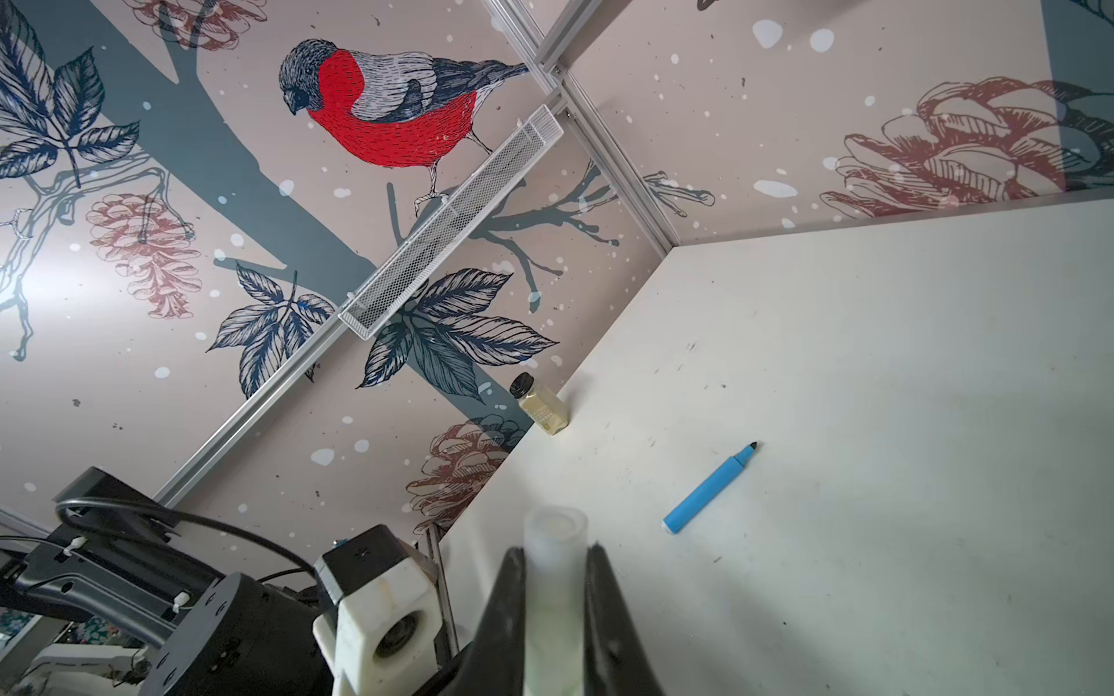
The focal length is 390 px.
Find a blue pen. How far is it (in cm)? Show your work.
Position in the image: (729, 470)
Edges: (666, 529), (757, 443)
Span in pixels = √((757 − 666)² + (529 − 443)²) = 125 px
True span ≈ 12.1 cm
Depth = focal length × true span / span in pixels = 390 × 12.1 / 125 = 37.8 cm
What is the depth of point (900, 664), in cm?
23.8
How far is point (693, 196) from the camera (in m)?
0.730
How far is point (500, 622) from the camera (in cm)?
6.9
